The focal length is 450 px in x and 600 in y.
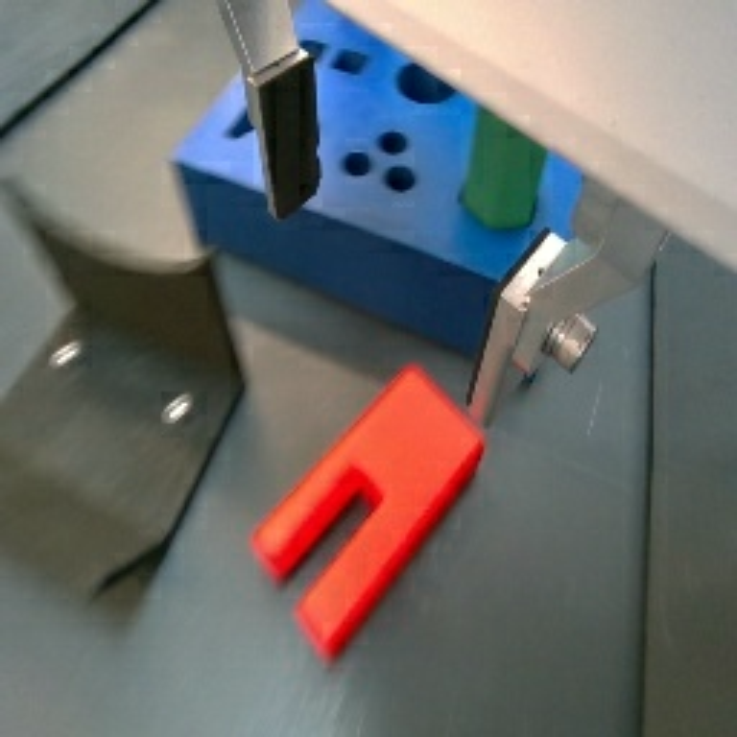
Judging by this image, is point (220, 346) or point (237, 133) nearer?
point (220, 346)

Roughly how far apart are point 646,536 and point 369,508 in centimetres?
13.0

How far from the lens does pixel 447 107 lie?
0.28 meters

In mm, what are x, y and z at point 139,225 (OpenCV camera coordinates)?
(-155, -75, 314)

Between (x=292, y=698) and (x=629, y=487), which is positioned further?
(x=629, y=487)

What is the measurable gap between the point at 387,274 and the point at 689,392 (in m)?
0.16

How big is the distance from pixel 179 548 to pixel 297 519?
60mm

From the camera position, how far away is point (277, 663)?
0.19 meters

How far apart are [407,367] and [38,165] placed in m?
0.32

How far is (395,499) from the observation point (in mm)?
202

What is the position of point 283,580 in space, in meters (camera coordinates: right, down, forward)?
(-0.035, 0.072, 0.203)

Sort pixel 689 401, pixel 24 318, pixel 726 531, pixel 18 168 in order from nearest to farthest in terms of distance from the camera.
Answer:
pixel 726 531
pixel 689 401
pixel 24 318
pixel 18 168

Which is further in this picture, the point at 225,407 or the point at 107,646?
the point at 225,407

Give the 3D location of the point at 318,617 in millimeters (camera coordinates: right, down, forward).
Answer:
(-17, 74, 178)

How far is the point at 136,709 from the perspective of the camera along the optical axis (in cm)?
18.1

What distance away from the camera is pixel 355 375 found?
253mm

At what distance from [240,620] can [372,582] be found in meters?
0.06

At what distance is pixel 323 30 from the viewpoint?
0.33 m

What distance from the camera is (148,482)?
219 millimetres

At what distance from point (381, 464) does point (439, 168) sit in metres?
0.13

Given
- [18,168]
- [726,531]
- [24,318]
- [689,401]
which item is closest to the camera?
[726,531]

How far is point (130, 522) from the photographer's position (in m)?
0.21

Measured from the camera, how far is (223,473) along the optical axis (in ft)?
0.75
